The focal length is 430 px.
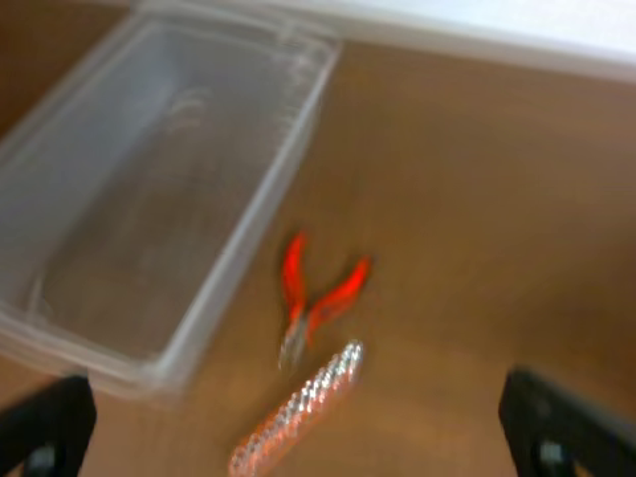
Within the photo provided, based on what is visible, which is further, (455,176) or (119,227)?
(455,176)

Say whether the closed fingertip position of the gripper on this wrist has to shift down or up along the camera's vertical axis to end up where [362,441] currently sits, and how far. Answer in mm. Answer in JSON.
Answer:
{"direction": "down", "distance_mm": 112}

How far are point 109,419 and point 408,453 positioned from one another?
0.706 ft

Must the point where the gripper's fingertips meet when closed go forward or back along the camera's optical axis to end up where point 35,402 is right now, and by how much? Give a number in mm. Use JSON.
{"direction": "back", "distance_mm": 21}

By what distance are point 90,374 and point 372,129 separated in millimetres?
342

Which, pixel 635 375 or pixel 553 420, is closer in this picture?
pixel 553 420

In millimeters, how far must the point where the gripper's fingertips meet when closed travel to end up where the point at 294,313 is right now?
255

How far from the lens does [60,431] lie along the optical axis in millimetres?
80

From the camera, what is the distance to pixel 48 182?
0.380 m

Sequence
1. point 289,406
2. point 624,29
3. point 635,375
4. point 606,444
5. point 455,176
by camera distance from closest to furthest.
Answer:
point 606,444, point 289,406, point 635,375, point 455,176, point 624,29

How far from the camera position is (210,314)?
34.1 centimetres

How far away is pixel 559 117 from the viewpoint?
48.5 centimetres

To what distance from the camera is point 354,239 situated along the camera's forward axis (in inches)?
15.23

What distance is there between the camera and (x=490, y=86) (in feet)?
1.639

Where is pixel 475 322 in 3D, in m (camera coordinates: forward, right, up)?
(0.360, 0.129, -0.070)

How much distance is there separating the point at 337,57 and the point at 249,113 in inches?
5.21

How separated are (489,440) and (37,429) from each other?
1.058ft

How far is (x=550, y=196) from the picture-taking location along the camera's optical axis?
43.0 centimetres

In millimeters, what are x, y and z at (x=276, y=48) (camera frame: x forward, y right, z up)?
(492, -48, 219)

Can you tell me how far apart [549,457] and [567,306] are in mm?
338

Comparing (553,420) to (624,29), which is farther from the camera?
(624,29)

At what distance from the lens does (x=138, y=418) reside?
30.2 centimetres

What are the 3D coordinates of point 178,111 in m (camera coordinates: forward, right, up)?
(0.439, -0.145, 0.131)

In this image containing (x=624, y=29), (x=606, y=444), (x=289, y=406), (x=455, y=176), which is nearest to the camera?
(x=606, y=444)

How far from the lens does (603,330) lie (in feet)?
1.207

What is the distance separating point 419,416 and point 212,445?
0.497 ft

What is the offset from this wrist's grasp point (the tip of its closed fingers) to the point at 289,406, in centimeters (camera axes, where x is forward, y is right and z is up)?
(21.4, -1.6, -8.7)
